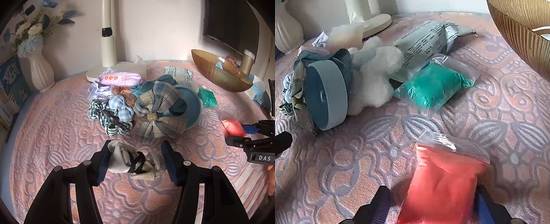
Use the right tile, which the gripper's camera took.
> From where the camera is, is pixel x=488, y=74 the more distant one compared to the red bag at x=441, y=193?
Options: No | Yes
Yes
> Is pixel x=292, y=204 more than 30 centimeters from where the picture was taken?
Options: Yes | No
No
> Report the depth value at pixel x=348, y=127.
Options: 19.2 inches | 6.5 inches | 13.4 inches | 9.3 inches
6.5 inches
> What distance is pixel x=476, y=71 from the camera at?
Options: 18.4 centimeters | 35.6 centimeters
18.4 centimeters
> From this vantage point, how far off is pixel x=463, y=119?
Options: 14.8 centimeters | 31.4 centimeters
14.8 centimeters
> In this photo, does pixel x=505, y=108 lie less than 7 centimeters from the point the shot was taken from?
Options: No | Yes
No
